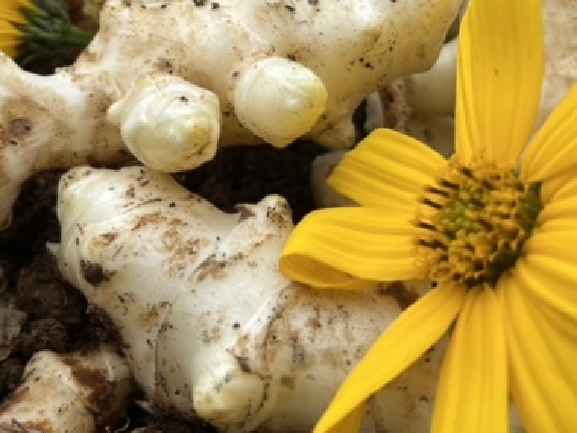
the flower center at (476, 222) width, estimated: 0.015m
